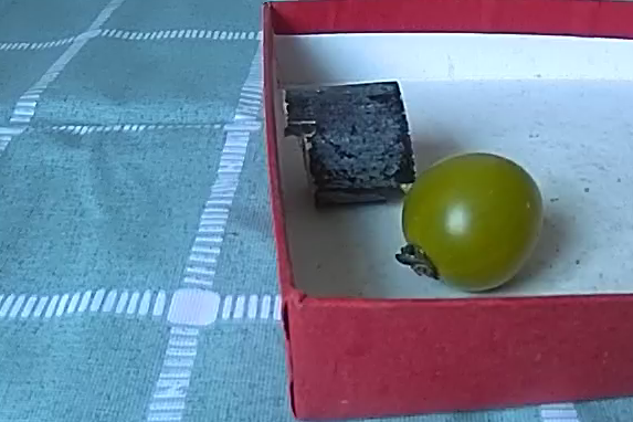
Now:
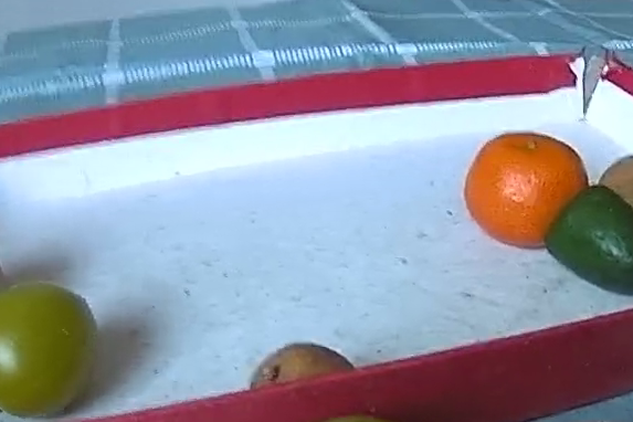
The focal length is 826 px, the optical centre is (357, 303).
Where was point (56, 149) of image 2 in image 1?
[432, 28]
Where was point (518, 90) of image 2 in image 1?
out of view
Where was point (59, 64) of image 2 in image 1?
out of view
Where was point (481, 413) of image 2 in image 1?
out of view
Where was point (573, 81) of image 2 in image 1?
out of view
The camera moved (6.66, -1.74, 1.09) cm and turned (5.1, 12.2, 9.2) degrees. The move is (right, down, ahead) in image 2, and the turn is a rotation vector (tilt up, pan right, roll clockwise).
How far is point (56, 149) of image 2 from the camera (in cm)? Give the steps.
Same point in image 1: (432, 28)
Lens distortion: too large to triangulate
Depth ≈ 31.1 cm
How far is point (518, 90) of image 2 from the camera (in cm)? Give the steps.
Same point in image 1: out of view, so can't triangulate
Depth ≈ 37.8 cm
